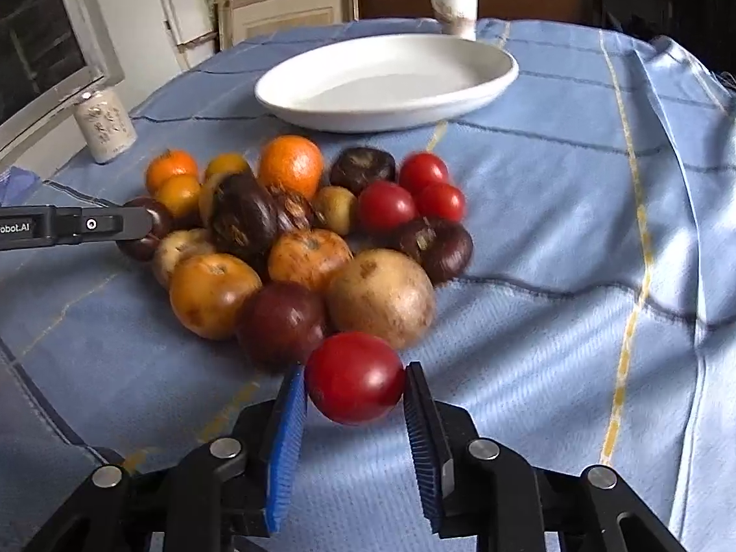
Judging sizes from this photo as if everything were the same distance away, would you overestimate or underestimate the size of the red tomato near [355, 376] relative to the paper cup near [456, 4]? overestimate
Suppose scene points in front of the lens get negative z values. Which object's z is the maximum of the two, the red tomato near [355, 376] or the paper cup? the red tomato
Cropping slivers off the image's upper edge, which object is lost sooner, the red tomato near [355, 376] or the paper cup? the paper cup
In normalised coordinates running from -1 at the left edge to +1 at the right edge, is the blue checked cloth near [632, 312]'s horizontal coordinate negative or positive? positive
